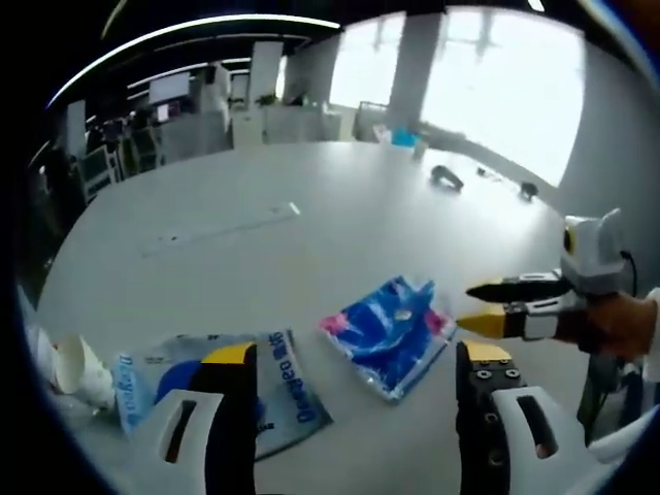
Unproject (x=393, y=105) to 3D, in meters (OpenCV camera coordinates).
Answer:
(0.589, -1.964, 2.419)

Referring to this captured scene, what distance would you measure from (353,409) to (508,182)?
156.5 cm

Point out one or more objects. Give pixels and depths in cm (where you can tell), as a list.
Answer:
- long thin strip [222,227]: 32.9 cm
- white table [309,258]: 30.4 cm
- paper cup [77,366]
- blue disc [179,382]

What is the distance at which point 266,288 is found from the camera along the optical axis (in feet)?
0.82

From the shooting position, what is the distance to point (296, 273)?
0.28m

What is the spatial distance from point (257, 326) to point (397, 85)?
3136 millimetres

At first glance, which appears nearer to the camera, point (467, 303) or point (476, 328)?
point (476, 328)

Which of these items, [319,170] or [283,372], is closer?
[283,372]

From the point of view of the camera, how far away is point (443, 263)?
336mm

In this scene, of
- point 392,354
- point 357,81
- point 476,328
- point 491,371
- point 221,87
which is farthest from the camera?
point 357,81

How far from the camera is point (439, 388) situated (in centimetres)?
17.8

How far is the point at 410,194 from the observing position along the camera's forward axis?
543 mm

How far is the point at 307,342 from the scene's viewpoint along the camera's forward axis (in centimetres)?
20.5

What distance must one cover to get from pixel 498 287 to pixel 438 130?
247.8cm

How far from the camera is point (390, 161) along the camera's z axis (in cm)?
78.8

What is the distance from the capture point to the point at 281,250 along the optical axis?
1.006 ft

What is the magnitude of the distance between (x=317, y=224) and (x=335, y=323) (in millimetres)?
202

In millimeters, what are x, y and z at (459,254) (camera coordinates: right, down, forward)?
(200, 3, 364)
